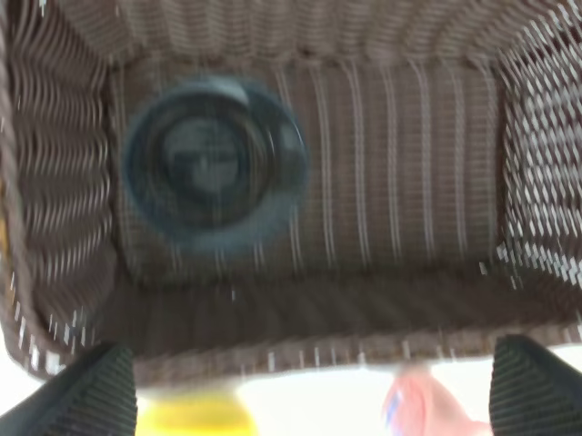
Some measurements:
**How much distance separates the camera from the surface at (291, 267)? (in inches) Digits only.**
13.4

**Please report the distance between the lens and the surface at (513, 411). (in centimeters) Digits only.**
11.1

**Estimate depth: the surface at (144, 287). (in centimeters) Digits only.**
32.1

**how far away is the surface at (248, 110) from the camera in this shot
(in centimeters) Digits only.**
32.1

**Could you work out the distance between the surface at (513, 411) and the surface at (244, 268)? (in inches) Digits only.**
9.3

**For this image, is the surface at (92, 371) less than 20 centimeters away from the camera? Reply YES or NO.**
YES

